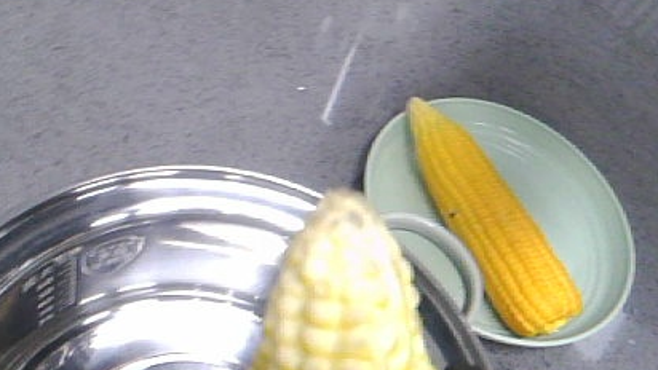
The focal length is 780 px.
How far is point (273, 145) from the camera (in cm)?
53.4
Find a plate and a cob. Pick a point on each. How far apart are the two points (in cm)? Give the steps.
Plate: pixel (569, 196), depth ≈ 56.5 cm
Cob: pixel (534, 292), depth ≈ 47.8 cm
Difference in the image plane ≈ 7.8 cm
Depth difference = 56.5 - 47.8 = 8.7 cm
Total distance = √(difference in the image plane² + depth difference²) = √(7.8² + 8.7²) = 11.7 cm
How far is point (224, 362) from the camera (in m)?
0.392
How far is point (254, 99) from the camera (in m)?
0.552
